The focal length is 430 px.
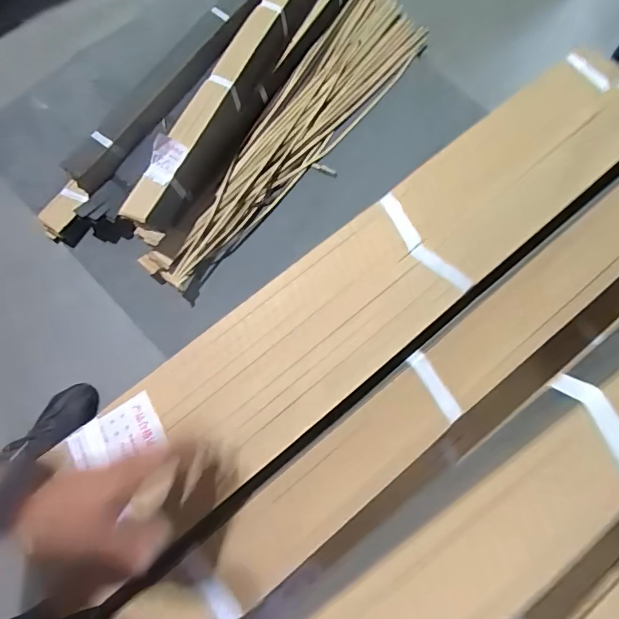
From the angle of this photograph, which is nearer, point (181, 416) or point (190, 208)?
point (181, 416)

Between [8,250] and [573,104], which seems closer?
[573,104]

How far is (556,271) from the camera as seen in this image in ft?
1.761

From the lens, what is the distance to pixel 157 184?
964 millimetres

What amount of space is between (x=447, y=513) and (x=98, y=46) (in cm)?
146.2

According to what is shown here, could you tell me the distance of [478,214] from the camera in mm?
567

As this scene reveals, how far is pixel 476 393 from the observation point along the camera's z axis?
52.6 centimetres

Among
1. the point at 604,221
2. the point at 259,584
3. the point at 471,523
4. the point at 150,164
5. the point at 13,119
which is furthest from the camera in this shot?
the point at 13,119

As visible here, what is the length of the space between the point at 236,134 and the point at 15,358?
0.885 meters

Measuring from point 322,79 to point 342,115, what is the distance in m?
0.121

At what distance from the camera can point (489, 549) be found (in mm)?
345

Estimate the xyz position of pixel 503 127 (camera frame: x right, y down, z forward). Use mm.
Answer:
(283, -264, 590)

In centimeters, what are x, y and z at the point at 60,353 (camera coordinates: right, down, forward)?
(-70.5, 12.1, 130.0)

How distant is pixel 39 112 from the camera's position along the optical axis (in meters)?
1.148

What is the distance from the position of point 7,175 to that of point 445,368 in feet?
4.154

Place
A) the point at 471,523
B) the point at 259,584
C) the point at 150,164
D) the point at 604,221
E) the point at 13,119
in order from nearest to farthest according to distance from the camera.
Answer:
the point at 471,523 < the point at 259,584 < the point at 604,221 < the point at 150,164 < the point at 13,119

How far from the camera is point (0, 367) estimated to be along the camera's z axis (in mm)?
1282

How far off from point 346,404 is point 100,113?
966 mm

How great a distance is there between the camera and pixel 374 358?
1.715ft

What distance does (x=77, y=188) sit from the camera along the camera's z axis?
107.0 cm

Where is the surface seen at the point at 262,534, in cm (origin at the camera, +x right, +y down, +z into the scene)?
(-5.0, 25.0, 50.2)

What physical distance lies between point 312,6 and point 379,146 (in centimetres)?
44.3

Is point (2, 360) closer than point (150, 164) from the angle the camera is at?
No
